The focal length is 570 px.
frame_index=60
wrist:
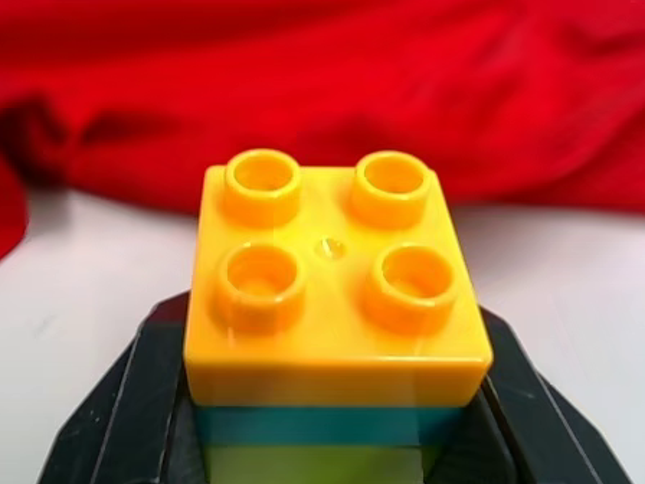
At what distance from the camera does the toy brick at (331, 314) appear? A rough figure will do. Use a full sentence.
Along the camera's viewing axis, the toy brick at (331, 314) is 6 cm out.

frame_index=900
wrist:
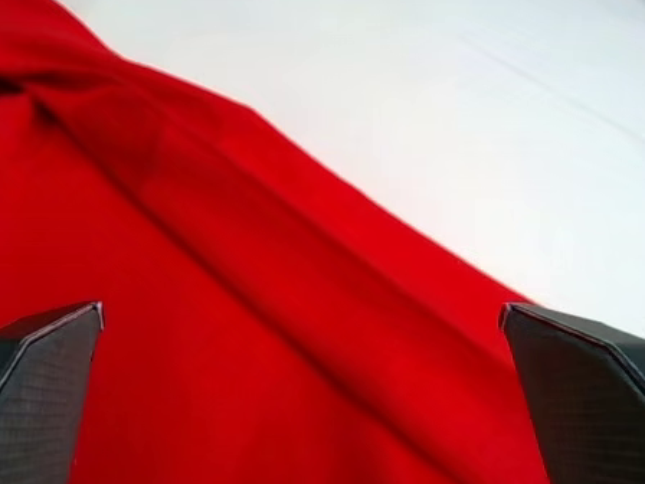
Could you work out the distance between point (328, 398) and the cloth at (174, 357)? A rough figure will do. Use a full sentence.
The 3D distance between point (328, 398) and the cloth at (174, 357) comes to 4 cm.

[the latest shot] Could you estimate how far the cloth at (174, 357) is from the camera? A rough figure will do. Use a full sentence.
The depth of the cloth at (174, 357) is 16 cm.

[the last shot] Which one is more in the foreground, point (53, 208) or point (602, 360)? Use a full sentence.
Comparing point (53, 208) and point (602, 360), the smaller distance from the camera belongs to point (602, 360).

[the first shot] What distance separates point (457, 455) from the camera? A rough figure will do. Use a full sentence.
From where the picture was taken, point (457, 455) is about 7 cm away.

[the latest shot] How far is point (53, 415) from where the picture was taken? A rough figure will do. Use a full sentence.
Point (53, 415) sits 8 cm from the camera.

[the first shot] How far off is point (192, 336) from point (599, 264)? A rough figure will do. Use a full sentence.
Between point (599, 264) and point (192, 336), the distance is 13 cm.

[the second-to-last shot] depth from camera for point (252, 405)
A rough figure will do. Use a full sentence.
The distance between the lens and point (252, 405) is 6 cm.

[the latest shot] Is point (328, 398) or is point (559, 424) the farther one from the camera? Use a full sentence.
Of point (328, 398) and point (559, 424), the more remote from the camera is point (328, 398).

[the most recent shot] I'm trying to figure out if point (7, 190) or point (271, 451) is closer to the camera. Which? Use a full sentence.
Of the two, point (7, 190) and point (271, 451), the one nearest the camera is point (271, 451).

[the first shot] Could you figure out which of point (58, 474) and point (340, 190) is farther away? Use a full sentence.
As for point (58, 474) and point (340, 190), the farther away is point (340, 190).

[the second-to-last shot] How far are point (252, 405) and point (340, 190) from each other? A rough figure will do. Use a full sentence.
The Euclidean distance from point (252, 405) to point (340, 190) measures 3 cm.

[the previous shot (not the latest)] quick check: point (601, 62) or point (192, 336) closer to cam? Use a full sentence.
Looking at point (601, 62) and point (192, 336), the camera sits closer to point (192, 336).

